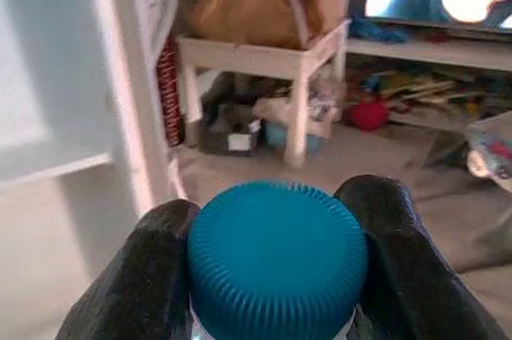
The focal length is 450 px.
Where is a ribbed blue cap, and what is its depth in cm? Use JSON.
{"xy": [276, 250], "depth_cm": 7.3}
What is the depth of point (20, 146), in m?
0.42
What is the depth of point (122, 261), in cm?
7.0
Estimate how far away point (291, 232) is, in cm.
7.6
